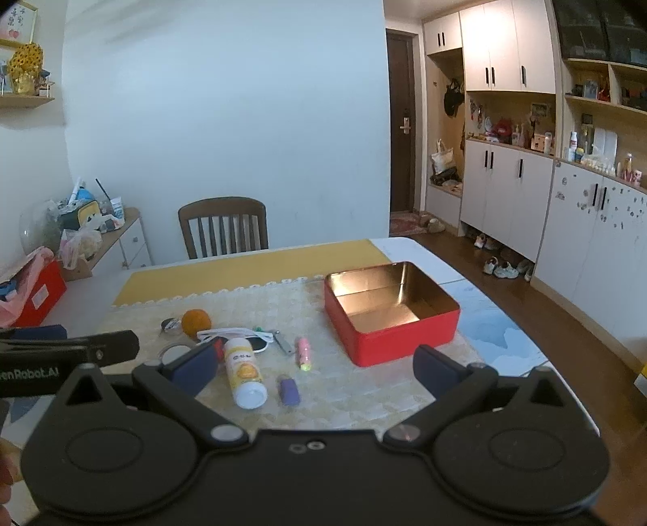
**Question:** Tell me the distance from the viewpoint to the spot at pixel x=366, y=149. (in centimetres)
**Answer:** 139.8 cm.

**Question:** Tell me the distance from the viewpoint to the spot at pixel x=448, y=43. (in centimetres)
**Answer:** 198.6 cm.

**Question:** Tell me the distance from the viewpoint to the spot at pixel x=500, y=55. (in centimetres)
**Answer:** 150.5 cm.

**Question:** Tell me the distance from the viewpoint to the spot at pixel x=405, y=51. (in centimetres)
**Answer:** 246.8 cm.

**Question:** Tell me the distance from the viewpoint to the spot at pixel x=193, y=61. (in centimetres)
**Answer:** 101.4 cm.

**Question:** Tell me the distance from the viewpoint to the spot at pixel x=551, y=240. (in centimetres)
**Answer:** 161.4 cm.

